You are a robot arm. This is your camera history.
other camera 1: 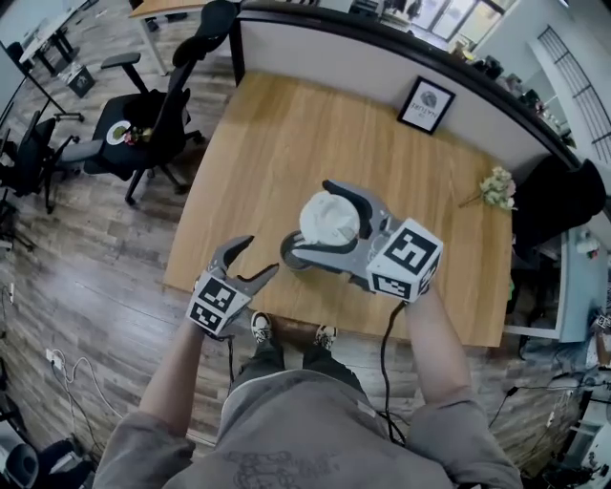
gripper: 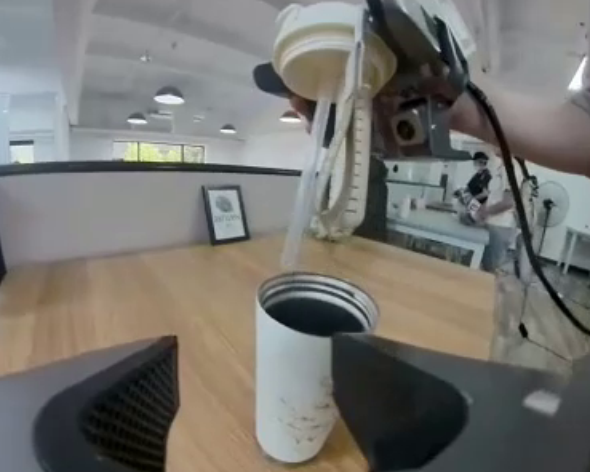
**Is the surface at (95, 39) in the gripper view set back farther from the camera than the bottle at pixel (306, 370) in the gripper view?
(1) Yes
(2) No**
(1) Yes

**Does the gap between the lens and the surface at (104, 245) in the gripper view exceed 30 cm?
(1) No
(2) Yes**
(2) Yes

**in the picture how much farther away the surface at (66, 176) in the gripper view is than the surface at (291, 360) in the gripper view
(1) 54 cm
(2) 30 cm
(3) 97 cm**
(2) 30 cm

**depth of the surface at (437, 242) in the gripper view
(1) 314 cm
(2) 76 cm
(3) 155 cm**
(3) 155 cm

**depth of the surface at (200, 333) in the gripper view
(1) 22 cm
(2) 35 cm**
(2) 35 cm

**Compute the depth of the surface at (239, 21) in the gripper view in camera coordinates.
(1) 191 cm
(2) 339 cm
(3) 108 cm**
(2) 339 cm

